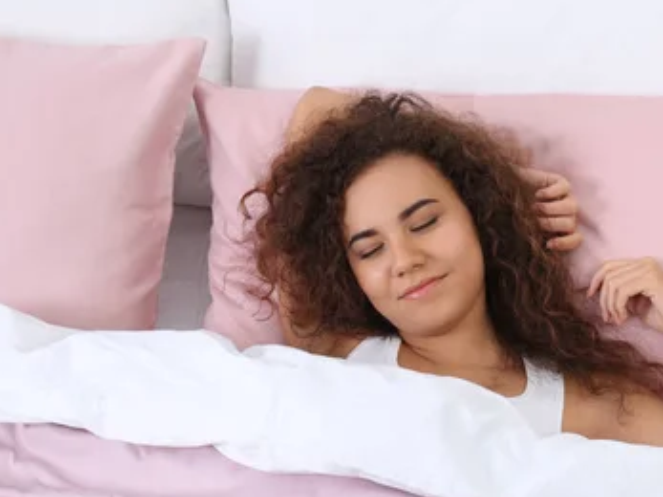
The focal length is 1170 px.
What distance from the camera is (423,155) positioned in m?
1.35

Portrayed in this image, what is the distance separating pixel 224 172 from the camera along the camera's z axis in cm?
147

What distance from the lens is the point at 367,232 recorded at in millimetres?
1277

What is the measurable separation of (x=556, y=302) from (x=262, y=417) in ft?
1.33

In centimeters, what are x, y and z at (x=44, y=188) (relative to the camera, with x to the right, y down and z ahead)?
(-33, -7, 139)

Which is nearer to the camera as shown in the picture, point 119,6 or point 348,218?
point 348,218

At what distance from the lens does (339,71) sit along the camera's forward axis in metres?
1.53

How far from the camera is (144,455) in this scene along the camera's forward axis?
1156 millimetres

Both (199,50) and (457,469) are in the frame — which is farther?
(199,50)

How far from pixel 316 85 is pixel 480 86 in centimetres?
22

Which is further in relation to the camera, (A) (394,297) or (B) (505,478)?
(A) (394,297)

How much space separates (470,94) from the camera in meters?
1.46

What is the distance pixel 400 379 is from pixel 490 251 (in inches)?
11.5

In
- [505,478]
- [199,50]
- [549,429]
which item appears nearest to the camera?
[505,478]

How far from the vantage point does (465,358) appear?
133 cm

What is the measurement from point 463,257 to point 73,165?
0.48 metres

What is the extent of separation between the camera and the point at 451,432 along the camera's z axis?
41.7 inches

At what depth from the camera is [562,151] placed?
138cm

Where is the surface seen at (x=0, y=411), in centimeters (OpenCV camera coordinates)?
(-33, 17, 121)

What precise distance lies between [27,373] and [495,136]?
60cm

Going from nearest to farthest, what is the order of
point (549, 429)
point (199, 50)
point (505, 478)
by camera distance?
point (505, 478) < point (549, 429) < point (199, 50)

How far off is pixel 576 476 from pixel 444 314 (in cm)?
29

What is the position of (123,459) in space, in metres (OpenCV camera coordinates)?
(-0.20, 0.21, 1.16)
